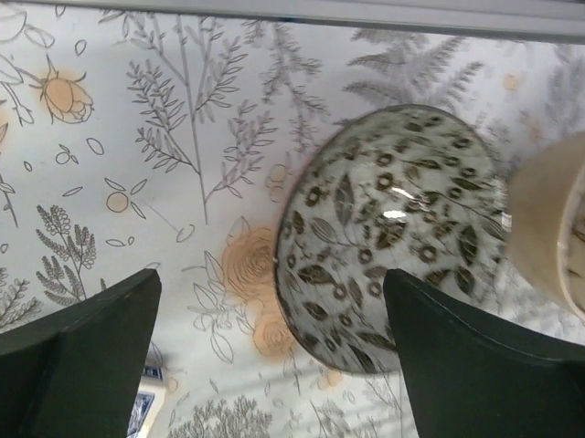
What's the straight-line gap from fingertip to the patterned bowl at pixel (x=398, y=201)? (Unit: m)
0.09
